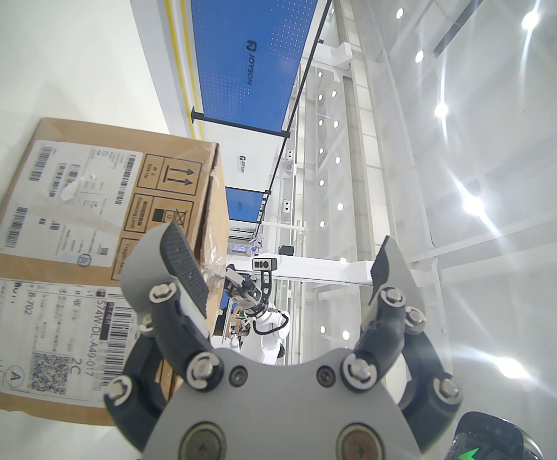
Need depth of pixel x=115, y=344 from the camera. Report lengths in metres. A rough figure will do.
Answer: 0.1
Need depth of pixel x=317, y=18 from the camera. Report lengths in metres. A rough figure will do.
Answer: 1.5
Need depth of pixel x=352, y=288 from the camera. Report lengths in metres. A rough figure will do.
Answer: 6.9
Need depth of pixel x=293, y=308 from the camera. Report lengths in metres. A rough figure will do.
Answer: 7.7
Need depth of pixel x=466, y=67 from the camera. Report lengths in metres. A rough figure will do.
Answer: 4.3
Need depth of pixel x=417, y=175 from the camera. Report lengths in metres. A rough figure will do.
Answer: 5.9
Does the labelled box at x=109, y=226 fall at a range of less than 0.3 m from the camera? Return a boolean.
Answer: True
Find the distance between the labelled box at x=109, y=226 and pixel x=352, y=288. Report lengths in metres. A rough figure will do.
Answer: 7.5
